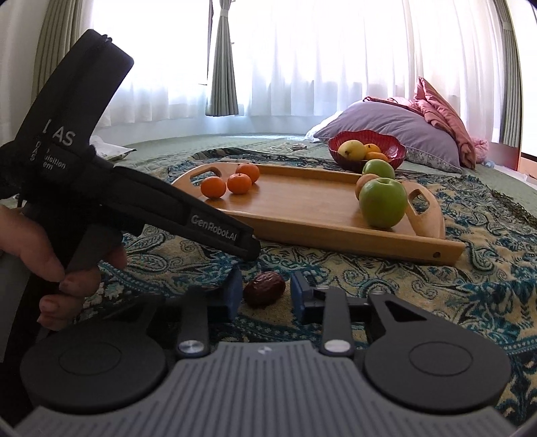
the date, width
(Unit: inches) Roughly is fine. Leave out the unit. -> 1
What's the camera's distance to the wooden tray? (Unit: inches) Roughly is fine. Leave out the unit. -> 9
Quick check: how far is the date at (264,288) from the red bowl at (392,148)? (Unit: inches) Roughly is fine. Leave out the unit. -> 25
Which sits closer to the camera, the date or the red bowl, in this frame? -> date
